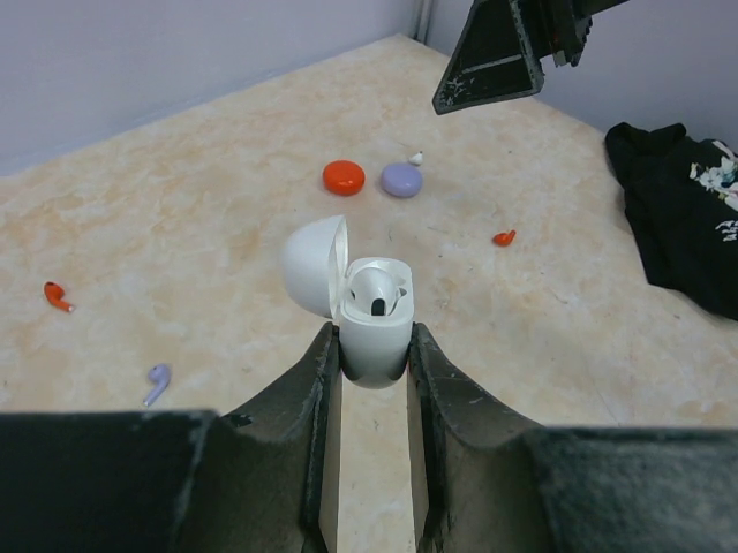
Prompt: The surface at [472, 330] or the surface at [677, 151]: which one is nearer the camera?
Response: The surface at [472, 330].

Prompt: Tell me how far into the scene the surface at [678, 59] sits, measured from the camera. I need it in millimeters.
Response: 617 mm.

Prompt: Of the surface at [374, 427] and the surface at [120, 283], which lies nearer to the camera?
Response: The surface at [374, 427].

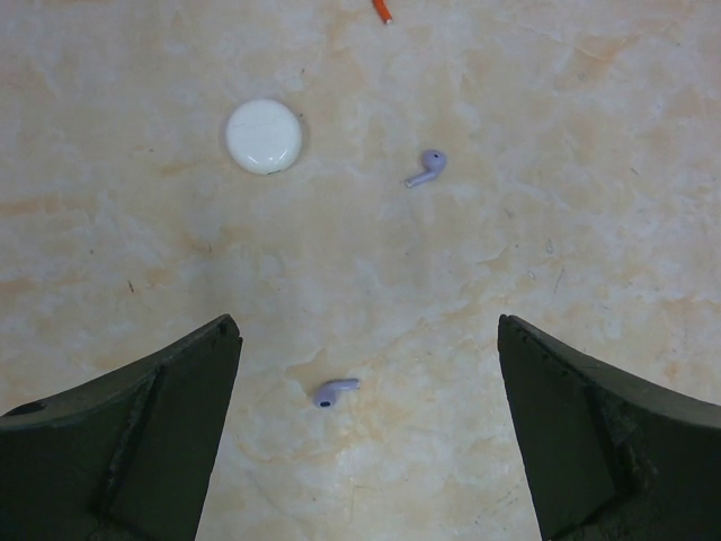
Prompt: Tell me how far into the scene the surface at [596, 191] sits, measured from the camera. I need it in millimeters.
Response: 326 mm.

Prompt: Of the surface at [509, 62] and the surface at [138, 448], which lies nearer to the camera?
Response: The surface at [138, 448].

